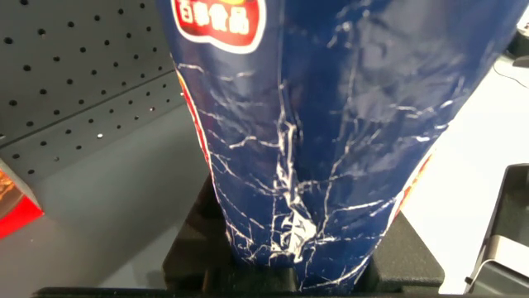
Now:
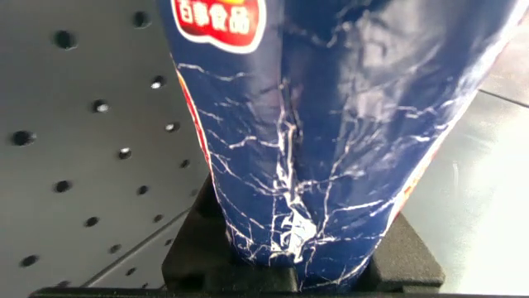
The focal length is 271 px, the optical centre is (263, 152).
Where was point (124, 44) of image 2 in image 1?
out of view
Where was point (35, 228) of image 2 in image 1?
[117, 54]
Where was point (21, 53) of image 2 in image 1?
out of view
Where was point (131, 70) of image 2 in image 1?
out of view
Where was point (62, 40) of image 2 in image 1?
out of view
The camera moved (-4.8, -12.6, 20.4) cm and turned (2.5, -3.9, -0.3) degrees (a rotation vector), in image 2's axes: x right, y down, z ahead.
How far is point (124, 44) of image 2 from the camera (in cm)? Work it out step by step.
In image 1: out of view, so can't triangulate
Depth ~ 9.9 cm
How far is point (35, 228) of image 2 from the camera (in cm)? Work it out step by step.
In image 1: (117, 54)
Lens distortion: small
Corrected for the turn = (117, 54) rotated by (-2.5, 3.9, 0.3) degrees = (142, 69)
Parallax in y = 69 - 228 = -159 px
Pixels from centre = 69 - 152 = -83 px
Depth = (focal length * move down - pixels from centre * move ahead) / parallax = (271 * (-12.6) - (-83) * 20.4) / (-159) = (-3414.6 - (-1693.2)) / (-159) = -1721.4 / (-159) = 10.8 cm
